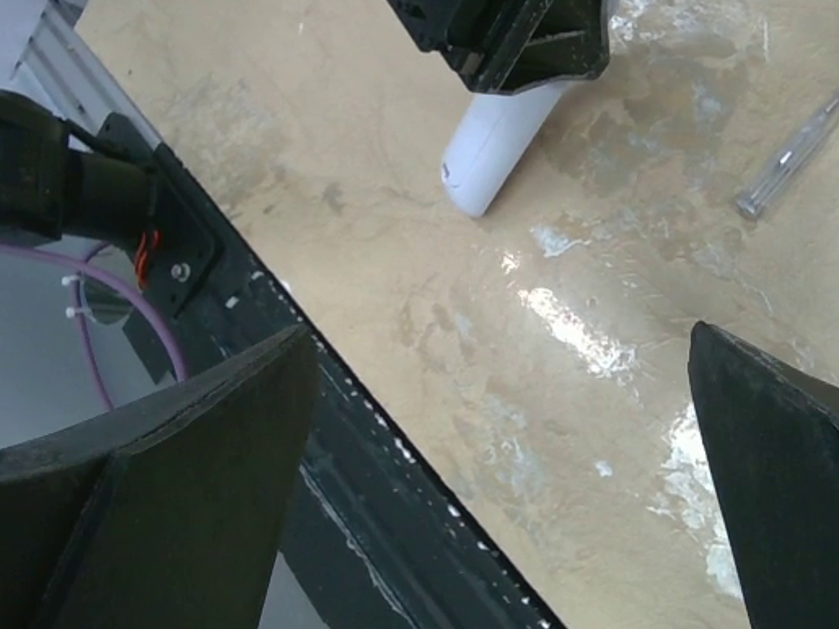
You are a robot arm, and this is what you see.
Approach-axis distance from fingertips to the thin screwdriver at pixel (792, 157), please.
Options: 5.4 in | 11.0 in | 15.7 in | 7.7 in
5.4 in
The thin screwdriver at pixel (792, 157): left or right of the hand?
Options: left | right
right
